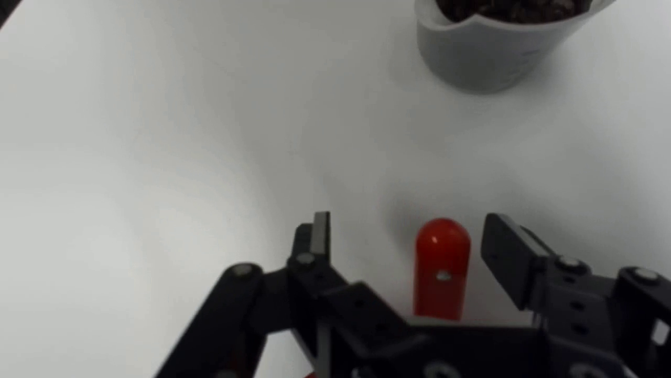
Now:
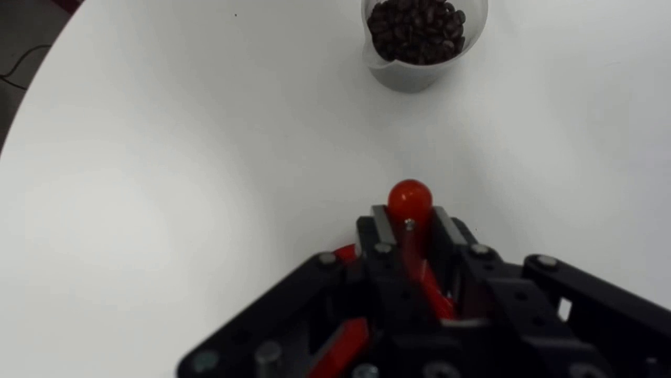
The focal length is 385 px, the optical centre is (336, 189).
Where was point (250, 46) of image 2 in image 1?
[259, 25]
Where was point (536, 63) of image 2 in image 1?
out of view
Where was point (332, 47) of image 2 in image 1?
[371, 26]
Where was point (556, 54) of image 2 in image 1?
out of view
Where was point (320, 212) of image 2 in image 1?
hidden
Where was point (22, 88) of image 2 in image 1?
hidden
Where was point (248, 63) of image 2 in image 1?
[254, 47]
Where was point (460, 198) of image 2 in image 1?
hidden
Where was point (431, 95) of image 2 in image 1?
[518, 97]
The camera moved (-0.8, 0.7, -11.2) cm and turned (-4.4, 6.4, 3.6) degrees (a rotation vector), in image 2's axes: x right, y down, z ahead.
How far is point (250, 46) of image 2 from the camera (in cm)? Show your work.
In image 1: (259, 25)
Lens distortion: small
Without the rotation = (259, 25) rotated by (4.4, -6.4, -3.6) degrees = (197, -10)
Disparity in y = -10 - 46 = -56 px
Pixels from centre = -10 - 189 = -199 px
Depth = (focal length * move down - pixels from centre * move ahead) / disparity = (385 * 0.7 - (-199) * (-11.2)) / (-56) = (269.5 - 2228.8) / (-56) = -1959.3 / (-56) = 35.0 cm
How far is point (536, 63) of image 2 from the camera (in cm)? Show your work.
In image 1: out of view, so can't triangulate
Depth: about 33.2 cm
